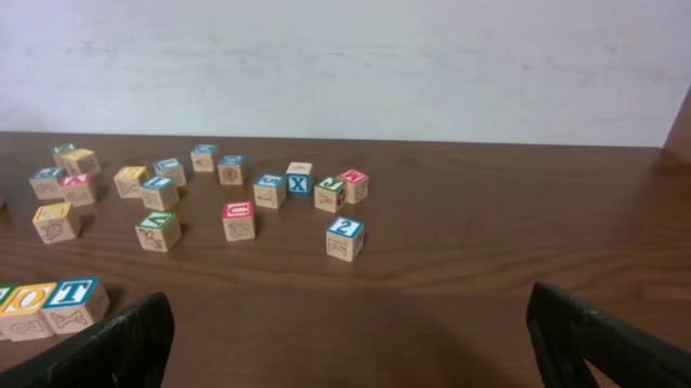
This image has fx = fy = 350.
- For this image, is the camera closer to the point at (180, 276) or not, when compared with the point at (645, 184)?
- Yep.
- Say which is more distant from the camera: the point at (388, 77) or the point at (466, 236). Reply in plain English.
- The point at (388, 77) is the farther one.
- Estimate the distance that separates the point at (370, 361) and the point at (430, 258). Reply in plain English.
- ~13.4 centimeters
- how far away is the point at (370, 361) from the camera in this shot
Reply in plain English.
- 26.0 centimeters.
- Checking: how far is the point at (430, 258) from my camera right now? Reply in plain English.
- Roughly 35.9 centimeters.
